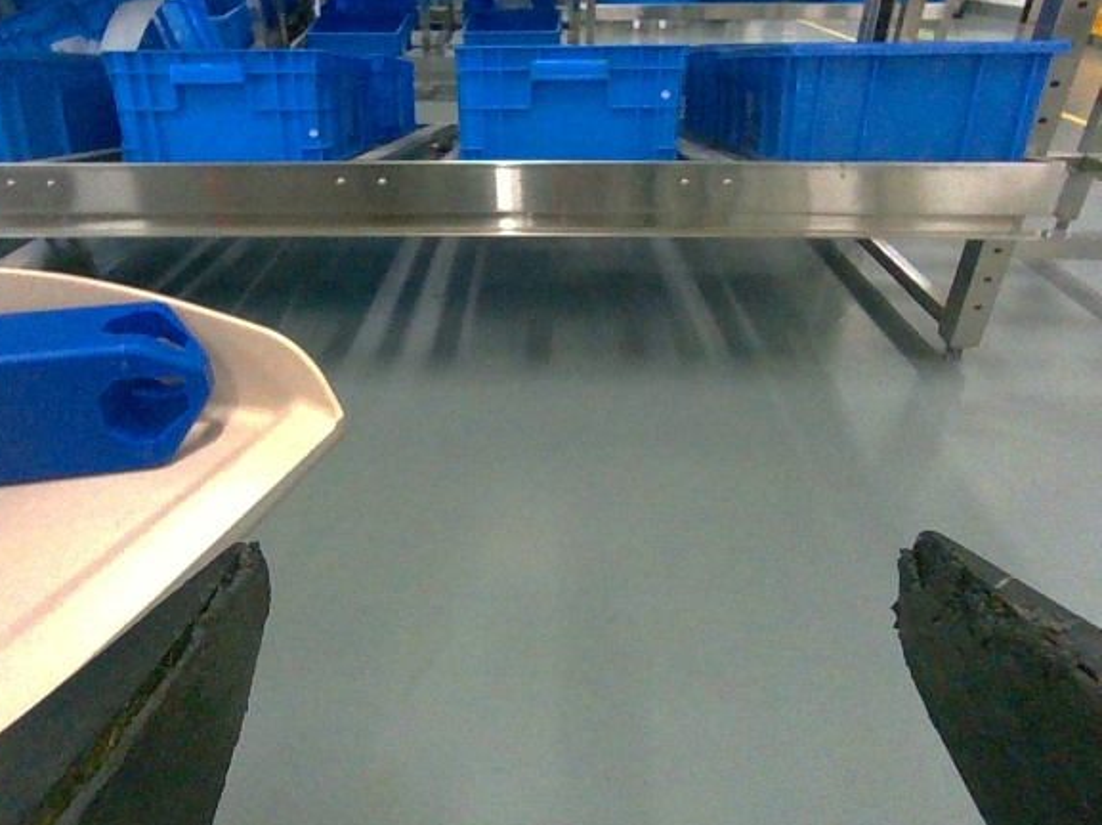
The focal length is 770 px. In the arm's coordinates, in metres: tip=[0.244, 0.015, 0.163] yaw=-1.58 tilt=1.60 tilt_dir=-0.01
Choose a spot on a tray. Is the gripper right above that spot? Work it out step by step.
Tray: pixel (71, 531)
Where the gripper would land: below the image
Offset right in the image: about -0.145 m
Offset up in the image: about 0.107 m
Image right, in the arm's axes = (cos(yaw), sin(yaw)) = (cos(-1.58), sin(-1.58)) = (-0.009, -1.000)
Image up, in the arm's axes = (-sin(yaw), cos(yaw)) = (1.000, -0.009)
Move = offset right * image right + offset up * image up = -0.145 * (-0.009, -1.000) + 0.107 * (1.000, -0.009) = (0.108, 0.144) m
Target = tip + move = (0.244, 0.015) + (0.108, 0.144) = (0.352, 0.159) m
Length of the move = sqrt(0.108^2 + 0.144^2) = 0.180 m
Lined up (within 0.02 m)? 0.180 >= 0.02, so no
